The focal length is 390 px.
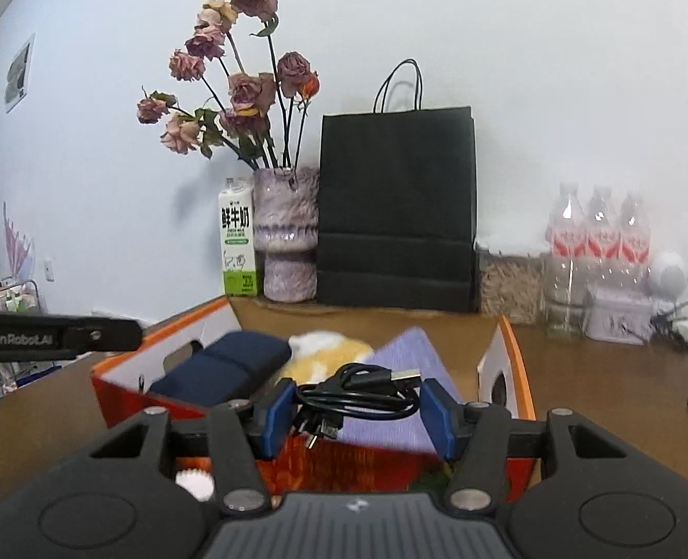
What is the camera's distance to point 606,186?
1.689 feet

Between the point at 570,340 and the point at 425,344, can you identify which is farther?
the point at 570,340

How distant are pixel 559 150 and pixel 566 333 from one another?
0.313m

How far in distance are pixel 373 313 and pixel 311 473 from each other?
0.231 meters

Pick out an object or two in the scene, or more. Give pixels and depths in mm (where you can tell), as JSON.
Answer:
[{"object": "black paper bag", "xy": [398, 212], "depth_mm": 588}, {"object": "dark blue case", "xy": [224, 362], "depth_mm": 301}, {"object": "coiled black USB cable", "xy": [359, 393]}, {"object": "milk carton", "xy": [238, 243], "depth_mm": 735}, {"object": "purple packet", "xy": [410, 352], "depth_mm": 309}]

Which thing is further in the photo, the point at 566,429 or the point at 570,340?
the point at 570,340

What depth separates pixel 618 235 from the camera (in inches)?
20.17

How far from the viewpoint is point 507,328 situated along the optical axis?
34.2 centimetres

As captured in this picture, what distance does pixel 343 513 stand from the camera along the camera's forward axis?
5.2 centimetres

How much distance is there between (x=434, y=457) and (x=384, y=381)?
77 mm

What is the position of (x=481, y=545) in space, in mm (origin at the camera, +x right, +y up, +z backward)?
(19, -37, -42)

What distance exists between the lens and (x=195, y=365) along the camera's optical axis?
0.295 meters

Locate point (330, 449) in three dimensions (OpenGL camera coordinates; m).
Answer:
(-0.008, -0.094, -0.200)

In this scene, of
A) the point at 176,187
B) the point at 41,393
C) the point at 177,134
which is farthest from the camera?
the point at 176,187

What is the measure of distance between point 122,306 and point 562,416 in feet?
4.228

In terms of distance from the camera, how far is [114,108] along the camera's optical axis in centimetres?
95.0

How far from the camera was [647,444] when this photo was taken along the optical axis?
240mm

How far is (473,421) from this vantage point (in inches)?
3.50
